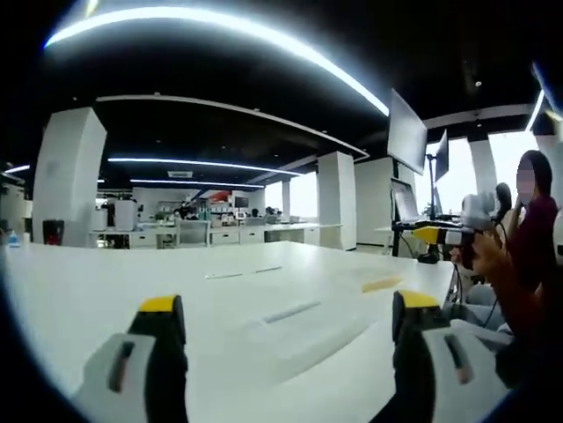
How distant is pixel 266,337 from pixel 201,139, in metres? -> 4.28 meters.
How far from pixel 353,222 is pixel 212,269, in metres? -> 4.64 meters.
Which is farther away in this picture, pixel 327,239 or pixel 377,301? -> Pixel 327,239.
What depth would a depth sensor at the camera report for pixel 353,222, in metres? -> 4.79 meters.
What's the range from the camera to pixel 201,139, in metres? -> 3.67 meters.
